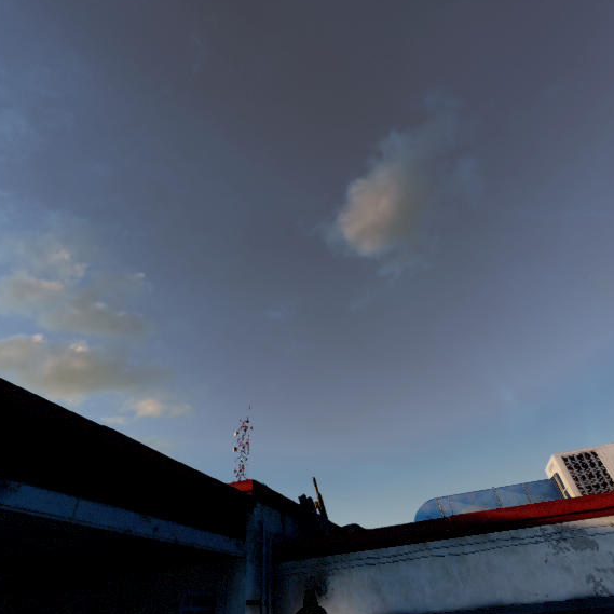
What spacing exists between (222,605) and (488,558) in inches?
147

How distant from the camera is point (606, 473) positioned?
5450 mm

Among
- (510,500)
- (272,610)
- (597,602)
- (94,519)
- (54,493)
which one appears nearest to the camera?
(54,493)

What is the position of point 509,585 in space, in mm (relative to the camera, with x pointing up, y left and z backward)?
(-3682, -2678, -4393)

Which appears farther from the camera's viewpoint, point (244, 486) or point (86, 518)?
point (244, 486)

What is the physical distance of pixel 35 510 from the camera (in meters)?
2.67

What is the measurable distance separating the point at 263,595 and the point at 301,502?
2324 mm

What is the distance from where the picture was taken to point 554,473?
19.9 ft

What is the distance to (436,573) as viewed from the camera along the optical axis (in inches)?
187

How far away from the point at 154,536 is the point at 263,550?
2292 millimetres

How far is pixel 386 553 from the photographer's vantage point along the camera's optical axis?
5108 millimetres

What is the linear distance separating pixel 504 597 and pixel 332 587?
235cm

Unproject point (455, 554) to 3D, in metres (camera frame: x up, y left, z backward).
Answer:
(-3.54, -2.13, -4.78)

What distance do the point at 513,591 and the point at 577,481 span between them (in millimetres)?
2291

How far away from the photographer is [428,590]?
15.3 ft

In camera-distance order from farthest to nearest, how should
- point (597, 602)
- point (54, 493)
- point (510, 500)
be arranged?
1. point (510, 500)
2. point (597, 602)
3. point (54, 493)

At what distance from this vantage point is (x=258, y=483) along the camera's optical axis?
5.73 m

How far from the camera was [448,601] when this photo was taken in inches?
178

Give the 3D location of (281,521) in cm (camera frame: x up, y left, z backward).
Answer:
(-395, 46, -624)

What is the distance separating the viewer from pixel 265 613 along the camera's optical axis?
16.4 ft

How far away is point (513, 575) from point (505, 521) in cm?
62

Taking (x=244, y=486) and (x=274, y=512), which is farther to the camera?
(x=274, y=512)

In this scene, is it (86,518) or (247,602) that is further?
(247,602)
